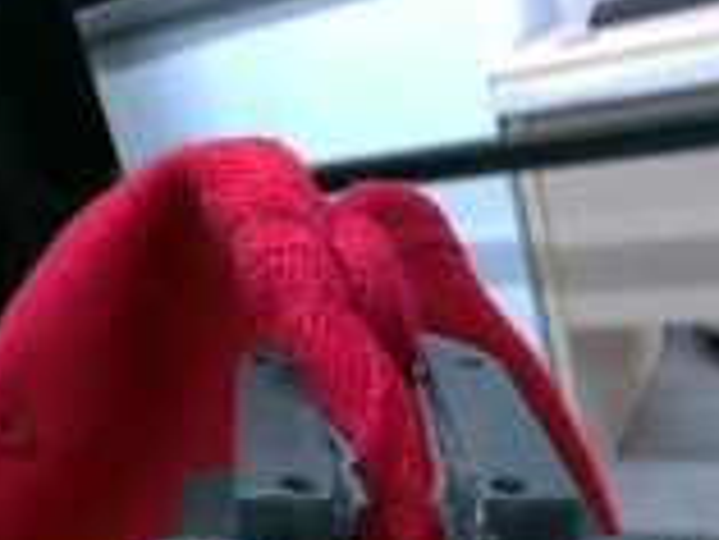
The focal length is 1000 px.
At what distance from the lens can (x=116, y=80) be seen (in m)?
1.76

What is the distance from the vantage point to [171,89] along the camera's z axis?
1.71m

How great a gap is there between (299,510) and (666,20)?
4.986 feet

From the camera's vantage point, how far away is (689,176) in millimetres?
1427

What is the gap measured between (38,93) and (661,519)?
121.8 cm

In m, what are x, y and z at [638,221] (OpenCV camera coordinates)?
(0.397, -0.066, 1.484)

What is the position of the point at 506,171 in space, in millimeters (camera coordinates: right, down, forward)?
(164, -111, 1172)

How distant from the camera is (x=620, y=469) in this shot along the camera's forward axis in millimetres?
1752

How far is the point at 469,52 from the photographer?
4.838ft

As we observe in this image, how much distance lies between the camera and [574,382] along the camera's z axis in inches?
64.30

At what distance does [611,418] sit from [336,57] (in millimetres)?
793

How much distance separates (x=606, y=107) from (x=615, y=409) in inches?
25.70

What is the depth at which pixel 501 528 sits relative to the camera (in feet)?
0.26

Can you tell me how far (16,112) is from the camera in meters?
1.65

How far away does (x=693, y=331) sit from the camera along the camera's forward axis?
214.7 cm

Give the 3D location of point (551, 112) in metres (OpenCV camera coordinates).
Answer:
(0.257, -0.212, 1.405)
